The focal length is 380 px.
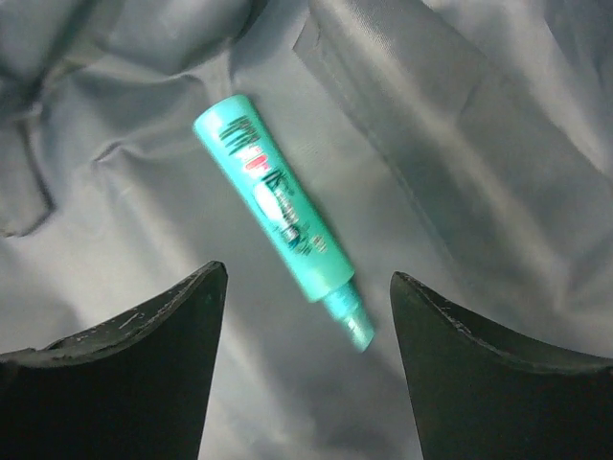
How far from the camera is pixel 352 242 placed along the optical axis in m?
0.228

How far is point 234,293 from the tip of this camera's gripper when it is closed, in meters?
0.098

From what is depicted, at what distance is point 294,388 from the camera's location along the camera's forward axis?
0.238 meters

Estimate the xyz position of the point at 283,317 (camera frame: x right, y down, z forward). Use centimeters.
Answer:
(-1.7, 5.3, 23.9)

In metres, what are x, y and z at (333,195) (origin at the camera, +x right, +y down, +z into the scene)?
(0.014, -0.022, 0.220)

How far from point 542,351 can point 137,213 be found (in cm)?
21.5

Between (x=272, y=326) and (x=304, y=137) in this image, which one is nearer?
(x=304, y=137)

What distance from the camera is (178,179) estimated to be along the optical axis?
0.750ft

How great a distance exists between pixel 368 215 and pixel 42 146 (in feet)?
0.630

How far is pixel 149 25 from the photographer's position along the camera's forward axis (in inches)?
7.60

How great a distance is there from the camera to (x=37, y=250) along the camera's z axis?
22.6cm

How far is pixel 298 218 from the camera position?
0.737ft

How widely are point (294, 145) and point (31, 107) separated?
0.496ft

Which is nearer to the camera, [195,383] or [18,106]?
[195,383]

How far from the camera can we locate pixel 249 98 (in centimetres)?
22.4

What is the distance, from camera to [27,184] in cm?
21.5

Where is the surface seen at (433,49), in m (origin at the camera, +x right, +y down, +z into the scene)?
(0.048, -0.072, 0.146)

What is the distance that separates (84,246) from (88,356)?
17.7cm

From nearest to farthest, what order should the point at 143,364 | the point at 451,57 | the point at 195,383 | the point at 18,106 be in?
the point at 143,364 → the point at 195,383 → the point at 451,57 → the point at 18,106

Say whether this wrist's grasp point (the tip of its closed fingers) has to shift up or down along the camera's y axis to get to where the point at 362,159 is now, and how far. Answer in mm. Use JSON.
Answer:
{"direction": "up", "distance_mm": 61}

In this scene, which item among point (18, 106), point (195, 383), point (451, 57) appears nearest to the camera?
point (195, 383)

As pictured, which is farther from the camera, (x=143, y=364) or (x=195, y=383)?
(x=195, y=383)

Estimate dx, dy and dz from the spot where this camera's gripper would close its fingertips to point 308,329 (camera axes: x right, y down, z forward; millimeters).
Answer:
(1, 42, 92)

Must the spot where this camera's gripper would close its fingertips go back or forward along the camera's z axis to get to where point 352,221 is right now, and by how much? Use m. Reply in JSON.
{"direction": "forward", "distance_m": 0.073}

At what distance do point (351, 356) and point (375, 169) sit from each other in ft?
0.395

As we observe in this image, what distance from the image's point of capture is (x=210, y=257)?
23.2 cm
